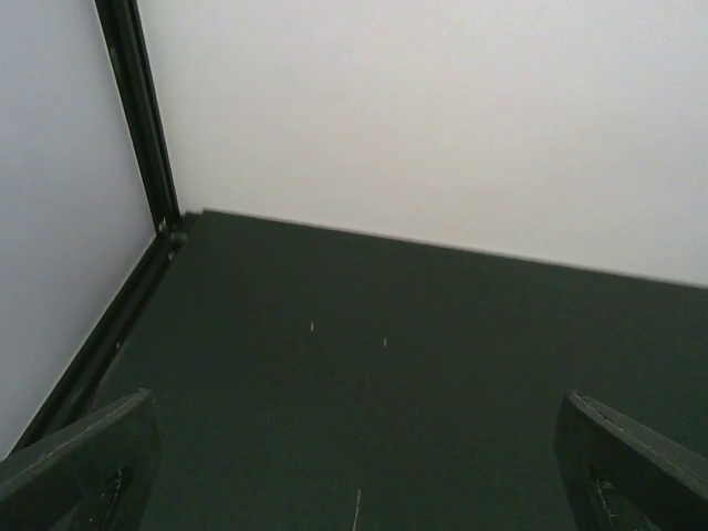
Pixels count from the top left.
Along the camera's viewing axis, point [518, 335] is 21 inches out.
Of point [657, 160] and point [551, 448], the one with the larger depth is point [657, 160].
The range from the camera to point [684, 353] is 21 inches.
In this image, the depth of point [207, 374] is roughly 18 inches.
